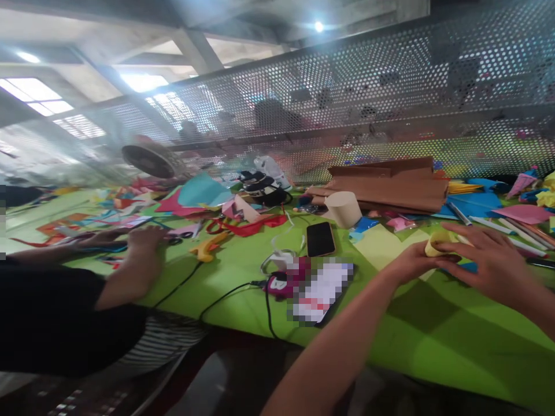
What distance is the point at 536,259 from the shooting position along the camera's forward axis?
0.184 metres

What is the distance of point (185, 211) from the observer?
95.0 centimetres

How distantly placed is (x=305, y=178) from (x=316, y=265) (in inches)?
22.72

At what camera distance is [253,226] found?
2.348 ft

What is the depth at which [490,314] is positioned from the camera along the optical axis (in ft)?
0.600

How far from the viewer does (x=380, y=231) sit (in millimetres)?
422

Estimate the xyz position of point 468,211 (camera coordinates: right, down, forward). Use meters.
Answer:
(0.484, 0.013, 0.339)

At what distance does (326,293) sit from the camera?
403 millimetres

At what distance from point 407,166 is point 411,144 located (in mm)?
447

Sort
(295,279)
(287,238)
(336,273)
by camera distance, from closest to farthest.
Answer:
(336,273), (295,279), (287,238)

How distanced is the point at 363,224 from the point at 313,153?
0.874 m

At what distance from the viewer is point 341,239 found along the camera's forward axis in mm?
473

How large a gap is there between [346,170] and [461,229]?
52.1 centimetres

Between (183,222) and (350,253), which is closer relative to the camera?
(350,253)

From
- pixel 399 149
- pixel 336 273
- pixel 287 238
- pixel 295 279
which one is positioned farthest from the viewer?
pixel 399 149

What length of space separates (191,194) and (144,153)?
9.30 inches

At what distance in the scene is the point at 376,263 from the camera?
357mm

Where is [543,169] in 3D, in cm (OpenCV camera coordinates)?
(78.8, -16.7, 29.1)

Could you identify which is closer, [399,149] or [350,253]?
[350,253]

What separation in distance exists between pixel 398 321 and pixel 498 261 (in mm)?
209

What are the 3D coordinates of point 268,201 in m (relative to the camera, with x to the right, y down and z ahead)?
(-0.032, -0.036, 0.822)

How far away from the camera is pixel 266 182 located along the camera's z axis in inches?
29.03
